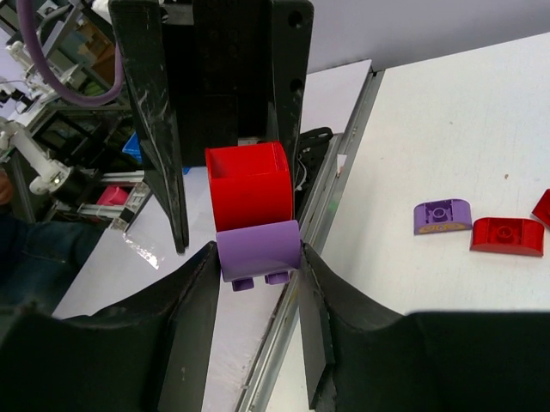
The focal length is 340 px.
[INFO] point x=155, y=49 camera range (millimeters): 160
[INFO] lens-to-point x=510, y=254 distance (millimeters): 346
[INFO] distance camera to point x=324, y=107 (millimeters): 650
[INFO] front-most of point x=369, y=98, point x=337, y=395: point x=337, y=395
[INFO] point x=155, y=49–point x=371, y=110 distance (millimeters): 489
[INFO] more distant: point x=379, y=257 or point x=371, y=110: point x=371, y=110
